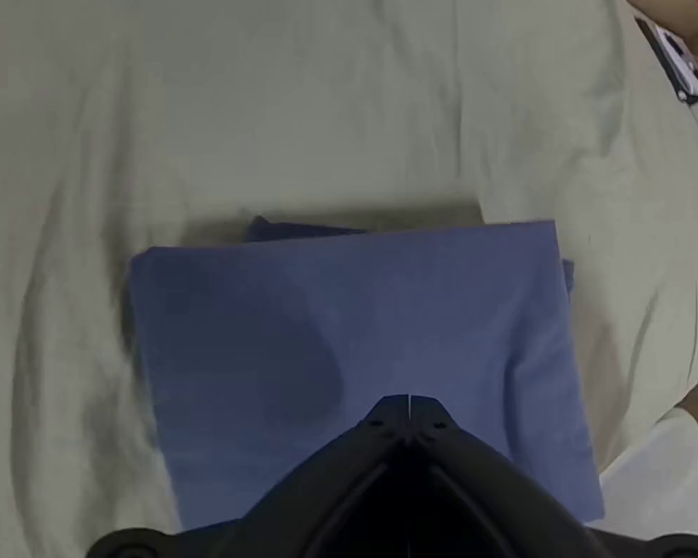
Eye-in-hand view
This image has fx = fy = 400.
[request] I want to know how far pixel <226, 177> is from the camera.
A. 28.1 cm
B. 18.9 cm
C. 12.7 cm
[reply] B
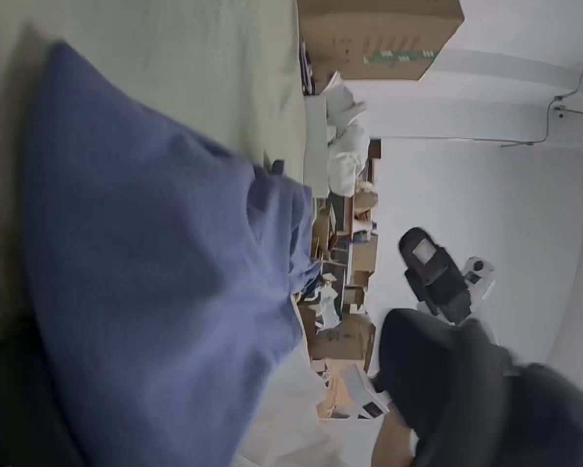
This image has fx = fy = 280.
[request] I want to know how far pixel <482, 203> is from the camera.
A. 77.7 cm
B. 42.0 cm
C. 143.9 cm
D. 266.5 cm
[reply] D
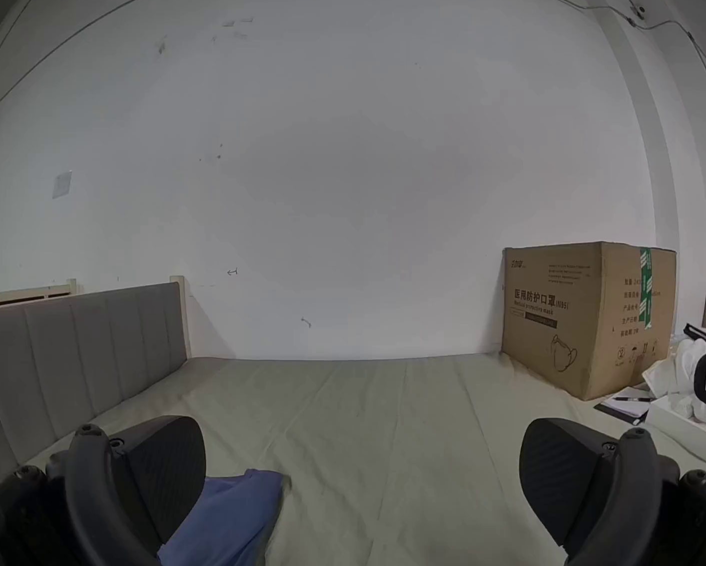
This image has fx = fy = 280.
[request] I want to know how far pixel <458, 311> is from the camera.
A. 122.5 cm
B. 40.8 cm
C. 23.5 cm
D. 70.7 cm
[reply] A
